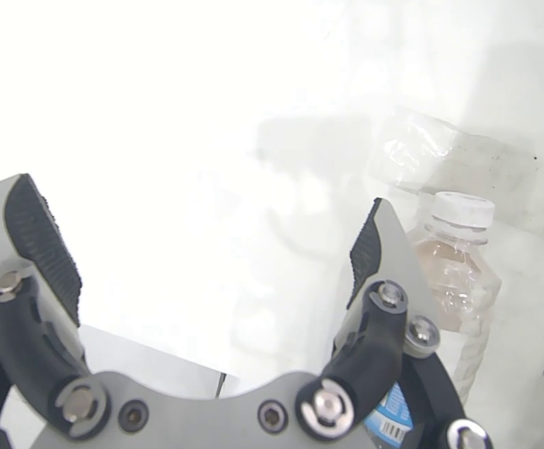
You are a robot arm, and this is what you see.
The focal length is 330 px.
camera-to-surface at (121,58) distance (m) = 0.20
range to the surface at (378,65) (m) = 0.21
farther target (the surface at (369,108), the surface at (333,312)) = surface at (333,312)
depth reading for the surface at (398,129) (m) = 0.22
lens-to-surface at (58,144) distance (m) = 0.22
